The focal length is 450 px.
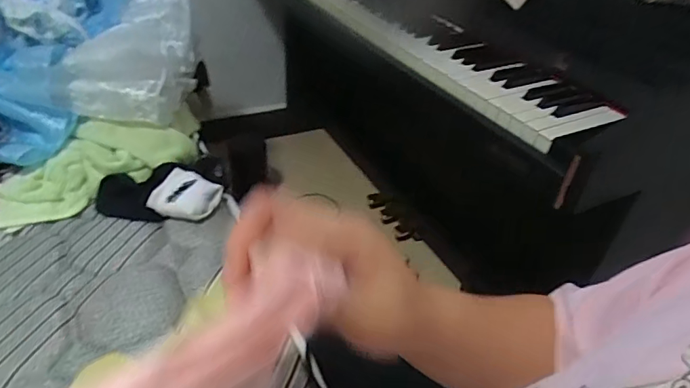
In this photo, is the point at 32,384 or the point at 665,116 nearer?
the point at 32,384

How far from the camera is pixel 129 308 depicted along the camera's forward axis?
52.7 centimetres

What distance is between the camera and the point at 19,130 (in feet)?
2.498

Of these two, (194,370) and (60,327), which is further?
(60,327)

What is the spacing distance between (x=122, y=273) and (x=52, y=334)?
0.099 meters

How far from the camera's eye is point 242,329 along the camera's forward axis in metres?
0.202

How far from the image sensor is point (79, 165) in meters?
0.691

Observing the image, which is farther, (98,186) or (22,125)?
(22,125)

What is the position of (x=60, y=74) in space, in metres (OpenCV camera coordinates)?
(-0.452, -0.190, 0.710)

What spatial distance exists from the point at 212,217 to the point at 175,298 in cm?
15.2

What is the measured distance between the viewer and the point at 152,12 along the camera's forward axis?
930 mm

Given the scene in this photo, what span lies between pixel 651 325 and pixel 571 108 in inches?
16.63

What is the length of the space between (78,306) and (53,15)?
54.2 cm

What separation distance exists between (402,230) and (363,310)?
1.167 m

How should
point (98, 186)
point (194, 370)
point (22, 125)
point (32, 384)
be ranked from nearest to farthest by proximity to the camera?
point (194, 370)
point (32, 384)
point (98, 186)
point (22, 125)

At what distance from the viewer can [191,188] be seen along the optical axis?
672 mm

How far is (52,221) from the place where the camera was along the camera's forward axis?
650 millimetres

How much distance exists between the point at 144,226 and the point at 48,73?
0.988 feet

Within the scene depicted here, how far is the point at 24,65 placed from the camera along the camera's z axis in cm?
71.8

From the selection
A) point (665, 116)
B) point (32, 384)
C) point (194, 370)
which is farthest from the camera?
point (665, 116)

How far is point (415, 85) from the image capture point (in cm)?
74.1

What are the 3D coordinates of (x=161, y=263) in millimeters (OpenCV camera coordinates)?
(-245, 93, 596)

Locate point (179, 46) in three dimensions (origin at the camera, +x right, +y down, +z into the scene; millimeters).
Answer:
(-329, -293, 887)
